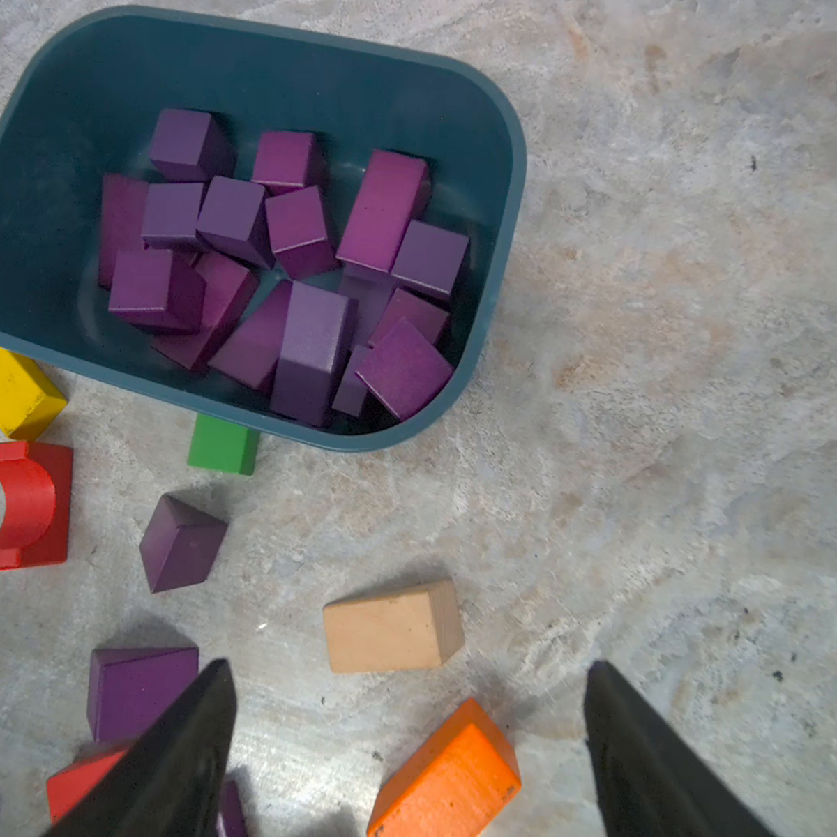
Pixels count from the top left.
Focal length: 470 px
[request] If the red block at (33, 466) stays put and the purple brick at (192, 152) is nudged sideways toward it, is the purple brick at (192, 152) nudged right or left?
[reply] left
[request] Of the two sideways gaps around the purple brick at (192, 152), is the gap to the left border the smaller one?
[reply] yes
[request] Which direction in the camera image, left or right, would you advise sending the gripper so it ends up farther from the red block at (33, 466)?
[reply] right
